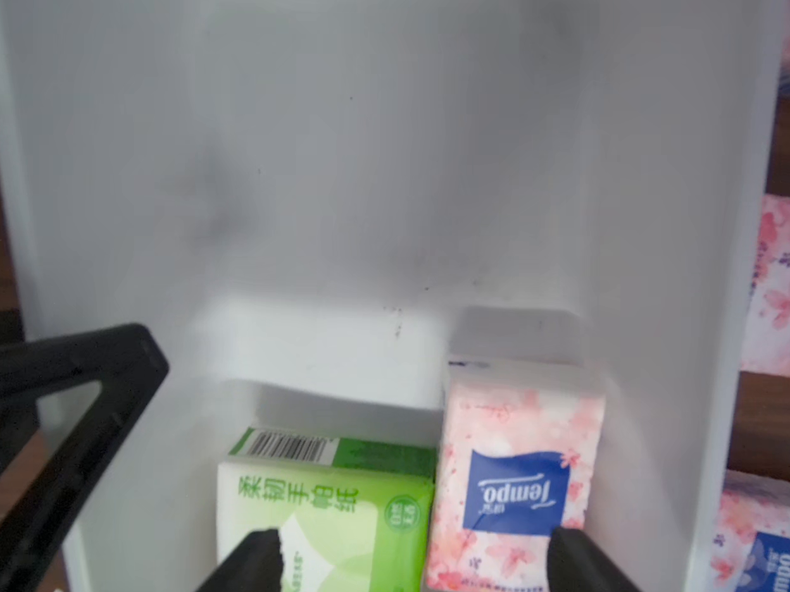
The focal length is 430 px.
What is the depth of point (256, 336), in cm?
16.5
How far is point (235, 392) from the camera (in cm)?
16.6
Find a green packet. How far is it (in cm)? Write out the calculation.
Pixel: (341, 492)
Edge pixels: (217, 509), (426, 533)
Size in the image = √((426 − 217)² + (533 − 509)²) = 210 px
Physical size ≈ 7.2 cm
Depth = focal length × physical size ÷ size in the image = 430 × 7.2 ÷ 210 = 14.7 cm
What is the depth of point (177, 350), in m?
0.150
